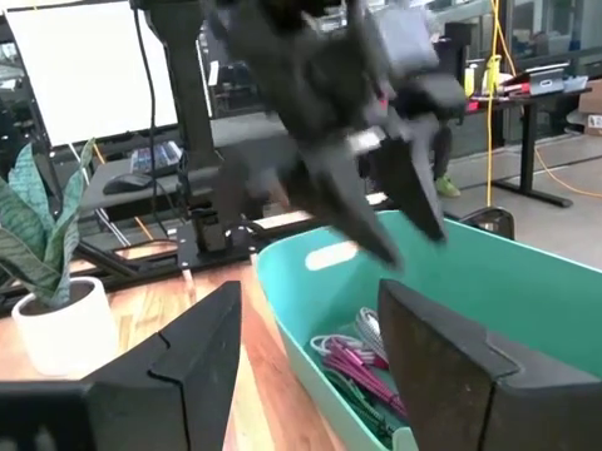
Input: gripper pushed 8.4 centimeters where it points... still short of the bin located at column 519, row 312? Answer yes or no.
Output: yes
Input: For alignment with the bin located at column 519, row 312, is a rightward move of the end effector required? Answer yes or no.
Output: yes
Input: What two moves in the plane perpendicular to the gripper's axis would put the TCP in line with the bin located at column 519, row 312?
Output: right: 18.2 centimeters / down: 12.2 centimeters
